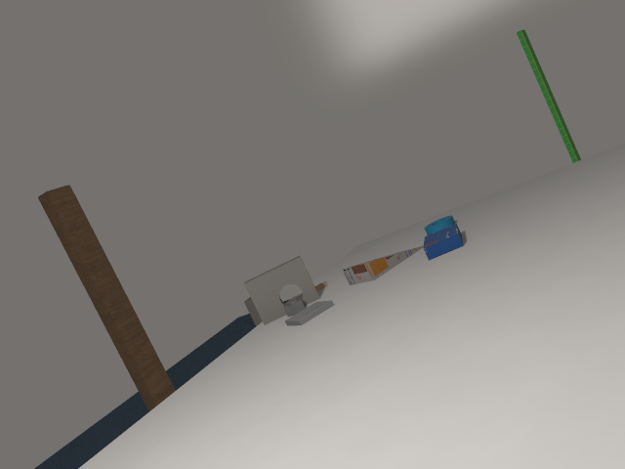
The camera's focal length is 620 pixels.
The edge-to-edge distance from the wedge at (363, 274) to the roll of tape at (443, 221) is 6.5 centimeters.
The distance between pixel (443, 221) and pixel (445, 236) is 21.9 centimeters.
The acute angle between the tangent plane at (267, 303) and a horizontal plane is 90°.
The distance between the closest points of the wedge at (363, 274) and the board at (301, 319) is 9.1 centimeters.
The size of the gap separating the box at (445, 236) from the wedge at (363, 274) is 3.8 centimeters.
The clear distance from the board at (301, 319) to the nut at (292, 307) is 4.1 centimeters.
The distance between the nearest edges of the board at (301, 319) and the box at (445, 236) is 19.0 centimeters.
